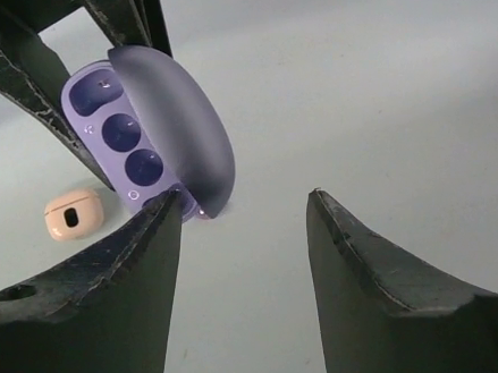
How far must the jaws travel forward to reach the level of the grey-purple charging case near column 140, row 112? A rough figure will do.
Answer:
2 centimetres
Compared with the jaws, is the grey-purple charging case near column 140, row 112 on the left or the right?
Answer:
left
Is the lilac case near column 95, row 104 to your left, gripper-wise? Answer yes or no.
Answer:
yes
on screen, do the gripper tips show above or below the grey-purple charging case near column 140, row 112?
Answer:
below
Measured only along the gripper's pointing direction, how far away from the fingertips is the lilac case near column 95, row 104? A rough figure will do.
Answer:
3 centimetres
